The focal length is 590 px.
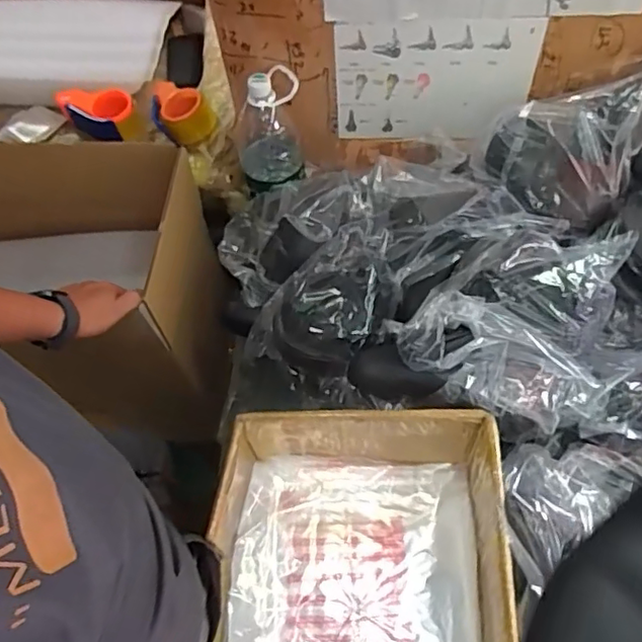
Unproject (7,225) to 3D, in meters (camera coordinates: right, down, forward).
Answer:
(-0.512, -0.156, 0.983)

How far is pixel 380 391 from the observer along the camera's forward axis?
2.419ft

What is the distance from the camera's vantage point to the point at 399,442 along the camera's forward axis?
0.738 meters

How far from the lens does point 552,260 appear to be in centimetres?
68.3

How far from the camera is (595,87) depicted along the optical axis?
31.76 inches

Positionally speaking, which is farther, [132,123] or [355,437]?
[132,123]

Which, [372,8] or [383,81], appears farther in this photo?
[383,81]

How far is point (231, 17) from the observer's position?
31.78 inches

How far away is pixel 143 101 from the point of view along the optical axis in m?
1.117

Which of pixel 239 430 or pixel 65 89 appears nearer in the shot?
pixel 239 430

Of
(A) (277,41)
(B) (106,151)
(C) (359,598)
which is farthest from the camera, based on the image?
(B) (106,151)

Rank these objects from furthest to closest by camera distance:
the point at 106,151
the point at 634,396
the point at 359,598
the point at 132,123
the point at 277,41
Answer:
the point at 132,123
the point at 106,151
the point at 277,41
the point at 359,598
the point at 634,396

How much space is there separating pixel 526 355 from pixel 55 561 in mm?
522

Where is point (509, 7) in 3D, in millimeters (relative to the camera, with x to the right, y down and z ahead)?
(242, -402, 766)

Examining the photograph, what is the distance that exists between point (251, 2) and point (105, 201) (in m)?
0.390

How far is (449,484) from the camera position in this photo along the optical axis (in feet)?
2.540

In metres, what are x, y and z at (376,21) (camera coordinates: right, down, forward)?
(0.074, -0.397, 0.795)

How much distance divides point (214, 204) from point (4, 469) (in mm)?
827

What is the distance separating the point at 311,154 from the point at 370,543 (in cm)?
60.9

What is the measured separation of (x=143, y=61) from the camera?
3.755 ft

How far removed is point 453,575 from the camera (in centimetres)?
72.7

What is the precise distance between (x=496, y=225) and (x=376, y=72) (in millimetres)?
296

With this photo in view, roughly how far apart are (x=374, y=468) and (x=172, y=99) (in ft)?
2.414
